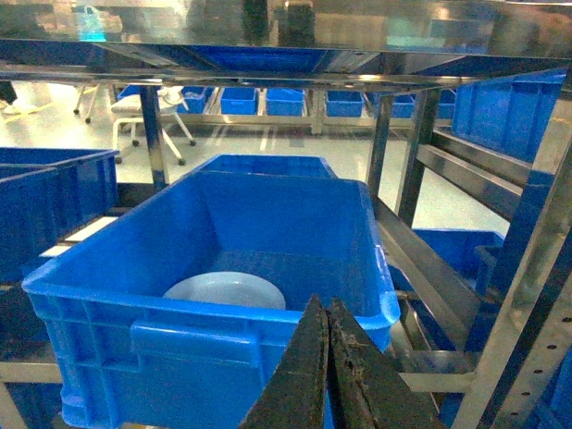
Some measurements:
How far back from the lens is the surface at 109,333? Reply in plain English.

Around 30.9 cm.

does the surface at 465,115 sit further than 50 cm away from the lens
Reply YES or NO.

YES

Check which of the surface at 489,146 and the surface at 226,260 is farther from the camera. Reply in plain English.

The farther one is the surface at 489,146.

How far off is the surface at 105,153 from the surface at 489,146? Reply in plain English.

About 103.8 cm apart.

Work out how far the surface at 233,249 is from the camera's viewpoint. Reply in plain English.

It's about 76.8 cm away.

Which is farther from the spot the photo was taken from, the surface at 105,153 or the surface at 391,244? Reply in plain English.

The surface at 105,153 lies farther out.

